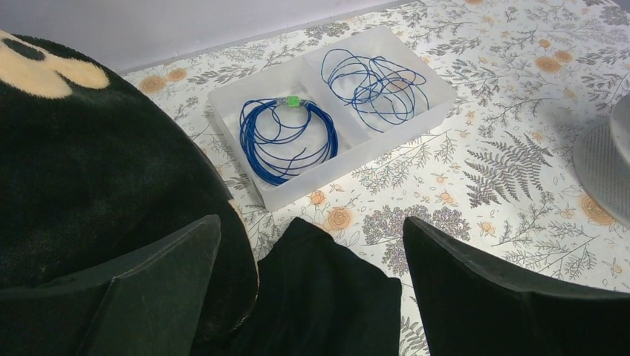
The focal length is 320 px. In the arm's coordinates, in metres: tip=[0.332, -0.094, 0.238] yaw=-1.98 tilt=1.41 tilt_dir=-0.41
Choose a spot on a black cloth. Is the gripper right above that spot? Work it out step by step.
Black cloth: at (327, 309)
Going straight down, the gripper lands at: (313, 302)
Error right in the image ≈ 0.014 m
Error up in the image ≈ -0.007 m
Image right, in the arm's axes = (cos(yaw), sin(yaw)) = (cos(-1.98), sin(-1.98)) = (-0.398, -0.917)
Image up, in the arm's axes = (-sin(yaw), cos(yaw)) = (0.917, -0.398)
Move = error right · image right + error up · image up = 0.014 · (-0.398, -0.917) + (-0.007) · (0.917, -0.398) = (-0.012, -0.010) m
Target = tip + move = (0.332, -0.094) + (-0.012, -0.010) = (0.320, -0.104) m
Length of the move = √((-0.012)² + (-0.010)²) = 0.016 m
Lined up (within 0.02 m)? 0.016 < 0.02, so yes
